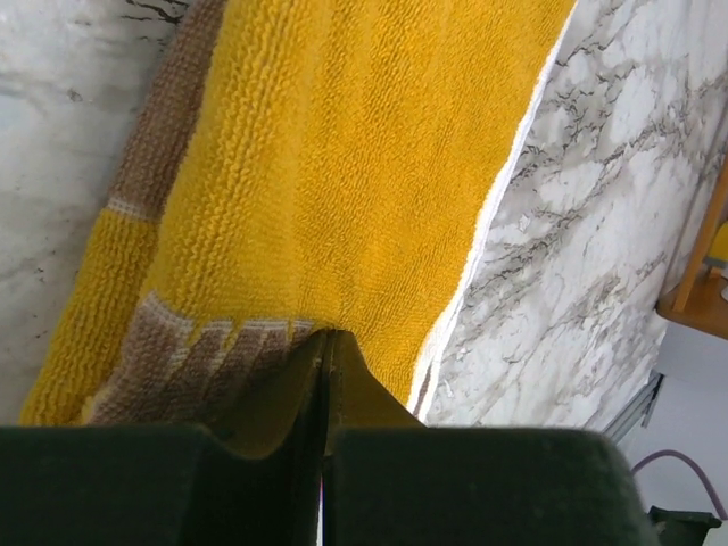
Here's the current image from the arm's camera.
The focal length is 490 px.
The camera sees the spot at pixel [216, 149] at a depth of 3 inches.
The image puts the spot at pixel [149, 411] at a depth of 4 inches.
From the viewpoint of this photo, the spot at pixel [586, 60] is 9 inches away.
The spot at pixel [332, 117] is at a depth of 4 inches.
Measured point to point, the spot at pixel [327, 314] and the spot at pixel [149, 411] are 2 inches apart.
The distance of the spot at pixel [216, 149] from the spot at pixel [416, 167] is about 3 inches.
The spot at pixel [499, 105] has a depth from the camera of 7 inches.
